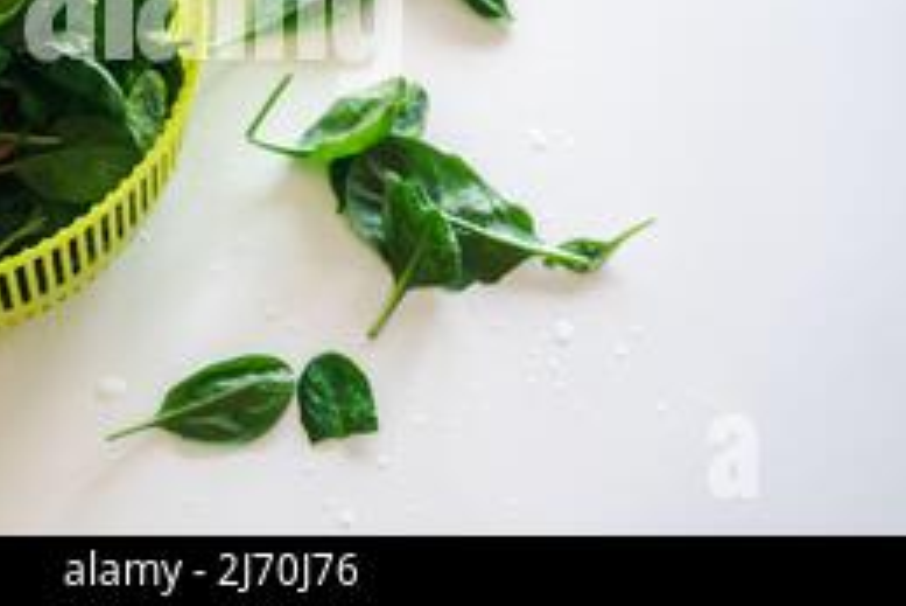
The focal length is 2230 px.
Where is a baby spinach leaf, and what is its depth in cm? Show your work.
Position in the image: (225, 401)
Edges: (110, 436), (292, 380)
Span in the image = sqrt((292 - 110)**2 + (436 - 380)**2) = 190 px
Real span ~ 7.7 cm
Depth = focal length * real span / span in the image = 2230 * 7.7 / 190 = 90.4 cm
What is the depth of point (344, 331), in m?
0.930
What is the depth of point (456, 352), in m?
0.923
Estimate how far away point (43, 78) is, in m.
0.897
